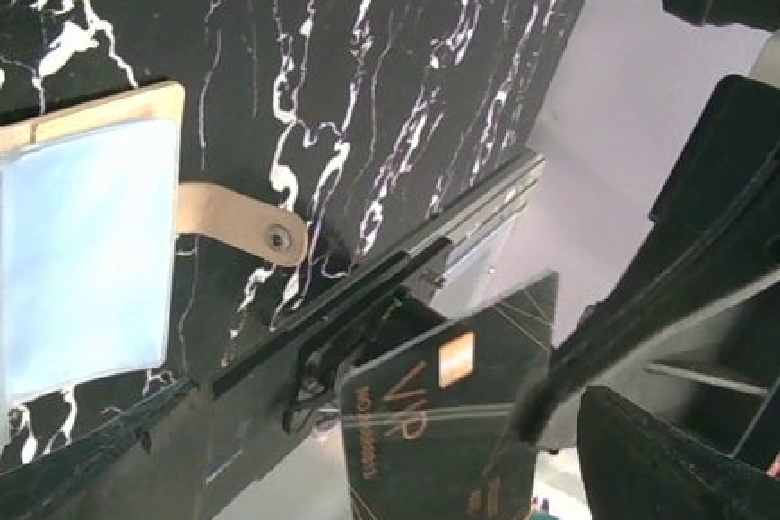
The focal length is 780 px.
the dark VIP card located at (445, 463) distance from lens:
6.6 inches
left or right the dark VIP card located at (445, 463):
Right
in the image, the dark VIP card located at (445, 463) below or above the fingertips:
Below
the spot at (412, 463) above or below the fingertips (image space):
Below
